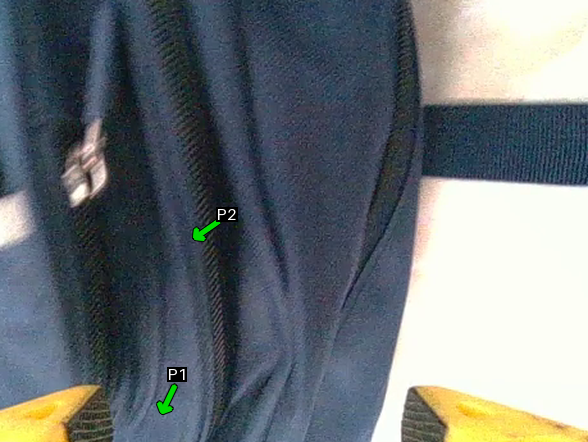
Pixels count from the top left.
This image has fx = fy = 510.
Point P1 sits 13.6 centimetres from the camera.
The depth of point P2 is 12.0 centimetres.
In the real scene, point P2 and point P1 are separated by 5.3 centimetres, point to point.
